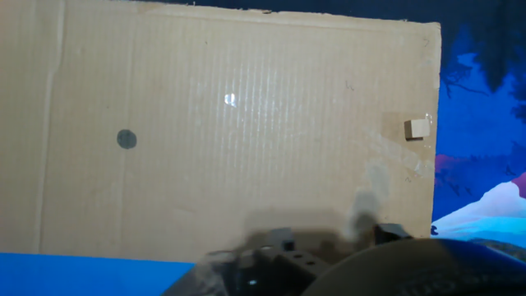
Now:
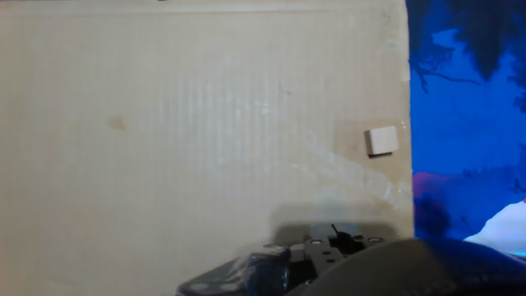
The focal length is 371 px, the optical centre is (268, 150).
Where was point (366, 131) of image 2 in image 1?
[407, 121]
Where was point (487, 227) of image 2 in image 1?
[484, 197]
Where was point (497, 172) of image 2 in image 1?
[495, 159]
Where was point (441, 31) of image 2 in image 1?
[464, 54]
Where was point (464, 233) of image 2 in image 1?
[468, 200]
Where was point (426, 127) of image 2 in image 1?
[448, 122]
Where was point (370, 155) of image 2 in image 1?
[407, 139]
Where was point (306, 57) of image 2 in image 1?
[367, 64]
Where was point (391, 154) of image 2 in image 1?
[422, 139]
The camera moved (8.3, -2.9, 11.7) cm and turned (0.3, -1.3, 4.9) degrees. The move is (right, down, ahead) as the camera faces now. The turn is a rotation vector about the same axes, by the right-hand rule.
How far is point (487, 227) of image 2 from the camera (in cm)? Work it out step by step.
Match in image 1: (484, 197)
Lens distortion: small
Without the rotation = (484, 197) rotated by (-0.3, 1.3, -4.9) degrees = (499, 180)
Disparity in y = 180 - 227 = -47 px
Pixels from centre = 180 - 150 = 30 px
Depth = (focal length * move down - pixels from centre * move ahead) / disparity = (371 * (-2.9) - 30 * 11.7) / (-47) = (-1075.9 - 351) / (-47) = -1426.9 / (-47) = 30.4 cm
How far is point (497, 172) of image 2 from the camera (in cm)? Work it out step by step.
Match in image 1: (495, 159)
Lens distortion: small
Without the rotation = (495, 159) rotated by (-0.3, 1.3, -4.9) degrees = (507, 141)
Disparity in y = 141 - 172 = -31 px
Pixels from centre = 141 - 150 = -9 px
Depth = (focal length * move down - pixels from centre * move ahead) / disparity = (371 * (-2.9) - (-9) * 11.7) / (-31) = (-1075.9 - (-105.3)) / (-31) = -970.6 / (-31) = 31.3 cm
